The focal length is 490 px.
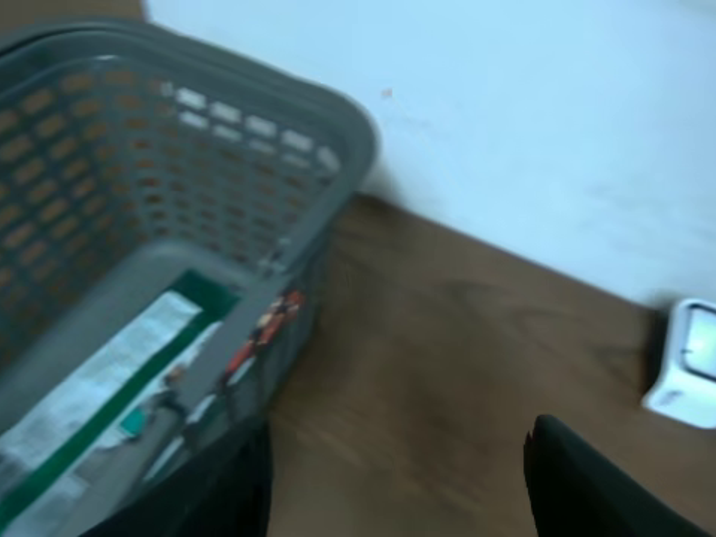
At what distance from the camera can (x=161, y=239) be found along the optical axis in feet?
1.93

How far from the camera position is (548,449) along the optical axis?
81 millimetres

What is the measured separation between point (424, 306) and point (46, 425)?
1.319 feet

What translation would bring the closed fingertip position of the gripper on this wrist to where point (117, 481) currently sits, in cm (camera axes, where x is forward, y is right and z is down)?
(14.7, -12.3, 6.9)

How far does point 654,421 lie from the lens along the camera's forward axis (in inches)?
20.90

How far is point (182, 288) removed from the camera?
54.7cm

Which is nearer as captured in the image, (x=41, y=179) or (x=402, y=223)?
(x=41, y=179)

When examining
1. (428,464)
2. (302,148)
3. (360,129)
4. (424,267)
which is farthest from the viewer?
(424,267)

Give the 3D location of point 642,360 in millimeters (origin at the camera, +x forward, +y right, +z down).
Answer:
(580, 358, 116)

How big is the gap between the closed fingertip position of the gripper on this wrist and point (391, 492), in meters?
0.42

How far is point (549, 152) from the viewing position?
544mm

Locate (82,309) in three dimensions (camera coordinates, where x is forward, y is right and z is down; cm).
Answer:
(53.9, -29.3, 4.4)

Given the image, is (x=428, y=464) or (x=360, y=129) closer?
(x=360, y=129)

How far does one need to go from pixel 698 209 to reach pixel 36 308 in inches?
27.36

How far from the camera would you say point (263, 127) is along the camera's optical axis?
42.8cm

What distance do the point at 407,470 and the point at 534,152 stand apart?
0.38 meters

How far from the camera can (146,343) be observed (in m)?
0.50

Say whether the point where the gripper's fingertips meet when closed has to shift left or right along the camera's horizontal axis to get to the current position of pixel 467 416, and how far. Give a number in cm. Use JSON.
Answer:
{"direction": "right", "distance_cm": 11.4}

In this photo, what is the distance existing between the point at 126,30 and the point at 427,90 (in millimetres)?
311

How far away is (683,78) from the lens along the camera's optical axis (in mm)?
431

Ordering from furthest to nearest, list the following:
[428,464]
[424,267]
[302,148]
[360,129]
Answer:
[424,267]
[428,464]
[302,148]
[360,129]

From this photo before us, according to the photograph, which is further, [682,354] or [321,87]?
[682,354]

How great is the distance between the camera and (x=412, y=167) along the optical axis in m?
0.65

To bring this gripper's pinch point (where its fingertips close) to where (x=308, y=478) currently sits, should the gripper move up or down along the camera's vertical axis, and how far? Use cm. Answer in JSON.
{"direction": "down", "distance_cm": 17.0}

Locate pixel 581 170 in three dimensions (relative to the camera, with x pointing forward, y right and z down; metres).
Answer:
(0.541, 0.259, -0.113)

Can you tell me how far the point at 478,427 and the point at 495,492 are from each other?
68mm

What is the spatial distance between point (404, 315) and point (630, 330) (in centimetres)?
29.9
